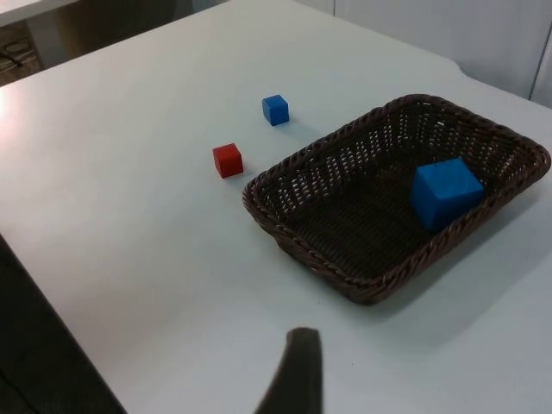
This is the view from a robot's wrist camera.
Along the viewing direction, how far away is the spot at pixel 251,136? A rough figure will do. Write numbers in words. Seventy-three centimetres.
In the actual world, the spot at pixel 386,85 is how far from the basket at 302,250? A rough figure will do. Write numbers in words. Forty-four centimetres.
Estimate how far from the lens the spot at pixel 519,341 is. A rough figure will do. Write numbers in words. Forty-seven centimetres.
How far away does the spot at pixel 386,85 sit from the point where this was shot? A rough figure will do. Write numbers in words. Eighty-one centimetres.
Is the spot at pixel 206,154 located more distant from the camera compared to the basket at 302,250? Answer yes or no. Yes.
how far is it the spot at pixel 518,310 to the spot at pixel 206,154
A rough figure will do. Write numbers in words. Forty-two centimetres.
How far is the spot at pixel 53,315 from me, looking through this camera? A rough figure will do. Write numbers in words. Fifty-two centimetres.
